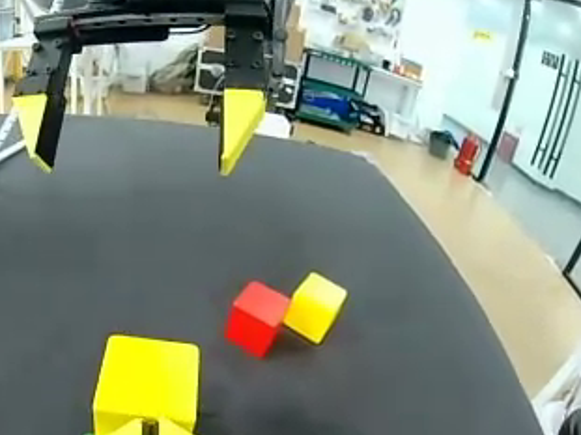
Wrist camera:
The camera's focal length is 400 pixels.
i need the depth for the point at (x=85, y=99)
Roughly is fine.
2.5 m.

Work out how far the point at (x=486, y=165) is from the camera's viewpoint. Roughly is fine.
4.1 m.

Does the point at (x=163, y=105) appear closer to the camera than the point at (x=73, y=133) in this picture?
No.

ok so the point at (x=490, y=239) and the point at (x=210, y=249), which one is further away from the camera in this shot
The point at (x=490, y=239).

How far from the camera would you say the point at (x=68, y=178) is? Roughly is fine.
0.4 m.

